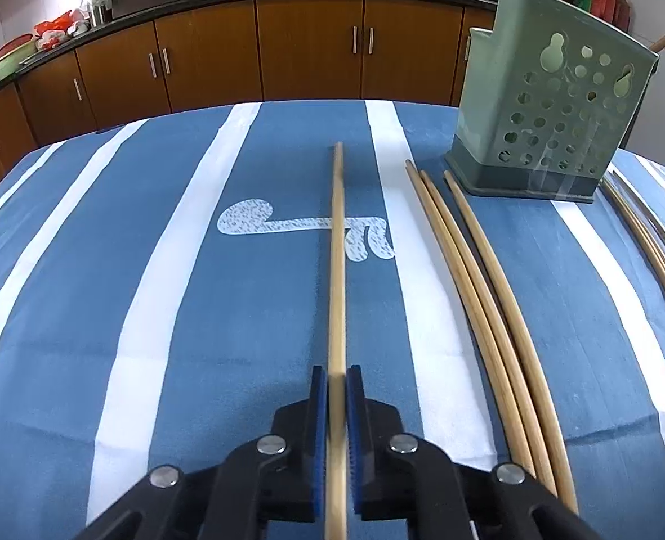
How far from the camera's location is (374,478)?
6.8cm

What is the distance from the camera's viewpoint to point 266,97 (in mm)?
1215

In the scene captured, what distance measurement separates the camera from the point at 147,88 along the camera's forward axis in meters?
1.092

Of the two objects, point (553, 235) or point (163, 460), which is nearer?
point (163, 460)

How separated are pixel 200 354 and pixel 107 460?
0.063m

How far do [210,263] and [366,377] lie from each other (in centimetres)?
9.8

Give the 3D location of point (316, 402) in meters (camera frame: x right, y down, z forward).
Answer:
(-0.005, 0.039, 0.096)

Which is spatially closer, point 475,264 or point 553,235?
point 475,264

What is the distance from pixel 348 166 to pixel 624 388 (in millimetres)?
220

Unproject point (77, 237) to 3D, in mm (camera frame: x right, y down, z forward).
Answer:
(-175, -26, 191)

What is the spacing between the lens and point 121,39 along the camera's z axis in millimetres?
911

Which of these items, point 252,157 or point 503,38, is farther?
point 252,157

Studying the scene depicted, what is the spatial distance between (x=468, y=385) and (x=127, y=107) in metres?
1.536

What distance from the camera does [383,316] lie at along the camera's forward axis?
0.150 meters

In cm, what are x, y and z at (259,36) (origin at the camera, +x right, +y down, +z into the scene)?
(-26.2, -84.9, 102.6)

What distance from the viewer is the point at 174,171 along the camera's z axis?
0.776 feet

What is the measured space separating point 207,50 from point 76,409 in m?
1.318

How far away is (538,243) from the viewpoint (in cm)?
18.6

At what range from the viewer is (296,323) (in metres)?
0.148

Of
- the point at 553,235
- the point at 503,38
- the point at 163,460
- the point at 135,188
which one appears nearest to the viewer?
the point at 163,460

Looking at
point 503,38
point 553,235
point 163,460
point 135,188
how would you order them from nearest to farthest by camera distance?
point 163,460 → point 503,38 → point 553,235 → point 135,188

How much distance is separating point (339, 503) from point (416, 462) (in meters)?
0.044

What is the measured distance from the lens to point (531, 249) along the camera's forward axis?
0.598 feet
